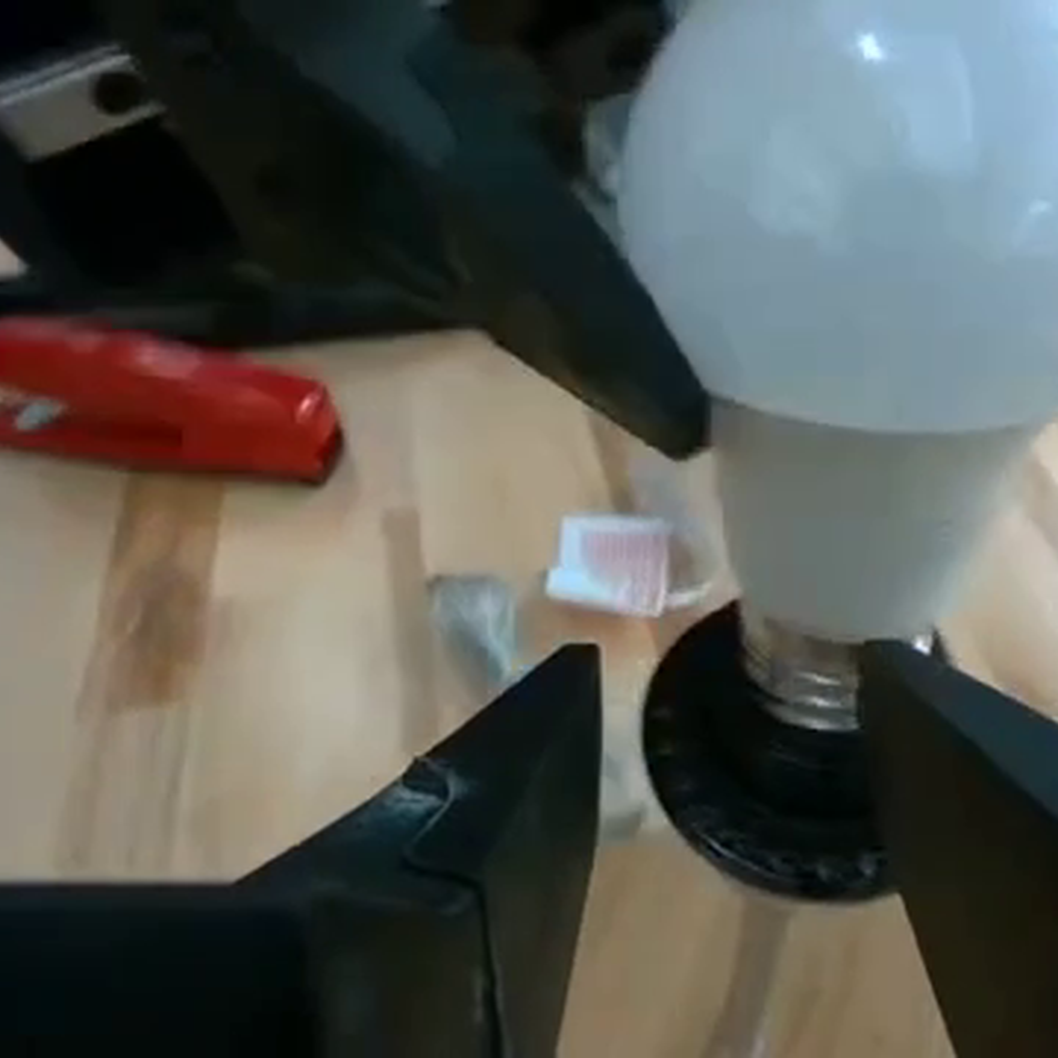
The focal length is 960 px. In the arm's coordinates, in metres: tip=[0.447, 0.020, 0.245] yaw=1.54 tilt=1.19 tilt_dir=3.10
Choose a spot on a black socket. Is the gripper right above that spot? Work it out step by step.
Black socket: at (750, 780)
Where the gripper would land: (743, 862)
Gap right in the picture ~ 0.002 m
Gap up in the picture ~ 0.011 m
Picture right, in the arm's axes = (cos(yaw), sin(yaw)) = (cos(1.54), sin(1.54)) = (0.031, 1.000)
Picture up, in the arm's axes = (-sin(yaw), cos(yaw)) = (-1.000, 0.031)
Move = gap right * picture right + gap up * picture up = 0.002 * (0.031, 1.000) + 0.011 * (-1.000, 0.031) = (-0.011, 0.002) m
Goal = tip + move = (0.447, 0.020) + (-0.011, 0.002) = (0.436, 0.022) m
Length of the move = sqrt((-0.011)**2 + 0.002**2) = 0.011 m
Lined up (within 0.02 m)? 0.011 < 0.02, so yes
